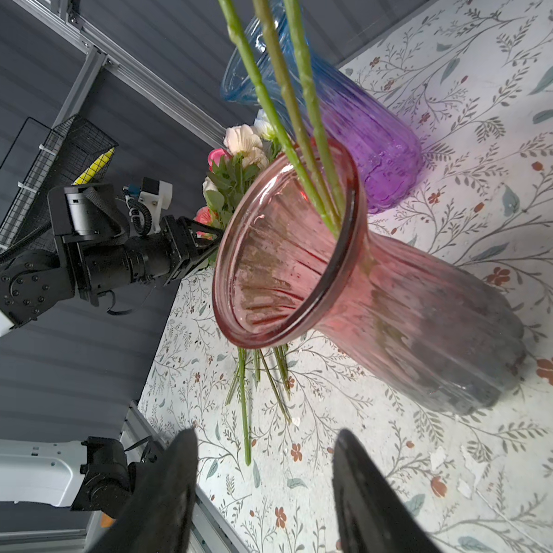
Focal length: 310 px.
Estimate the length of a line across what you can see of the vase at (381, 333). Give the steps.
Physical size ≈ 21.2 cm
Edge pixels: (241, 201), (467, 413)
Size in pixels = √((467 − 241)² + (413 − 201)²) = 310 px
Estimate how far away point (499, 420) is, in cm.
22.7
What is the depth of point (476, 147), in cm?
31.5
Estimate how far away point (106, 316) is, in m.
0.760
